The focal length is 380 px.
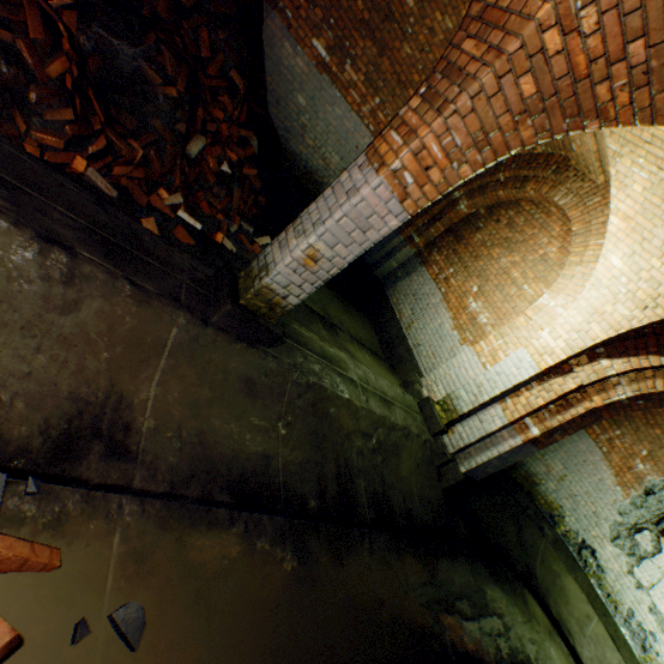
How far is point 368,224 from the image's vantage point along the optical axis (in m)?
3.09

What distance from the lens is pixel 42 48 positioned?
3155mm

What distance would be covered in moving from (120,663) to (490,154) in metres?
3.80

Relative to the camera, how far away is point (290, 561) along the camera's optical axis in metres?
3.09

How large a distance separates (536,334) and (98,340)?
5602 millimetres

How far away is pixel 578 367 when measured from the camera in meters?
5.10

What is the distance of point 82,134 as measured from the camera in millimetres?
3478

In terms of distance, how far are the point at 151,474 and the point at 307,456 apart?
1589 mm

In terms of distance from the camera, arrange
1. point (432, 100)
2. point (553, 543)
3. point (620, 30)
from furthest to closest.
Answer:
point (553, 543)
point (432, 100)
point (620, 30)

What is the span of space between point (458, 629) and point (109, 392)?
4.56 m

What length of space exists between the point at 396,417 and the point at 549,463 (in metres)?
4.16

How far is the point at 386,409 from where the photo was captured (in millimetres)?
5176

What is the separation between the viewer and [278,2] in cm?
591

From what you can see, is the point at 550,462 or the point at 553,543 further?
the point at 553,543

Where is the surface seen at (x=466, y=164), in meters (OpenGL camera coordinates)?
(1.01, 1.24, -2.82)

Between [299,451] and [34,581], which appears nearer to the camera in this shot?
[34,581]

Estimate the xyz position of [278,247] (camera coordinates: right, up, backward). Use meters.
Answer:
(-0.45, 0.73, -3.39)

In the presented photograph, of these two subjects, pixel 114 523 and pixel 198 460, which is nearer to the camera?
pixel 114 523

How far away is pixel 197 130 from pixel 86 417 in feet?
13.6

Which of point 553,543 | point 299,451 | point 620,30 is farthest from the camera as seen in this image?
point 553,543

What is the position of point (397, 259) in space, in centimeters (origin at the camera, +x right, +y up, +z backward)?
(155, 168, -894)

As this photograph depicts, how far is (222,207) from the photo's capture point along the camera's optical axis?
5.76 m

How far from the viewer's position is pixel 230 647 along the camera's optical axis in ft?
7.75
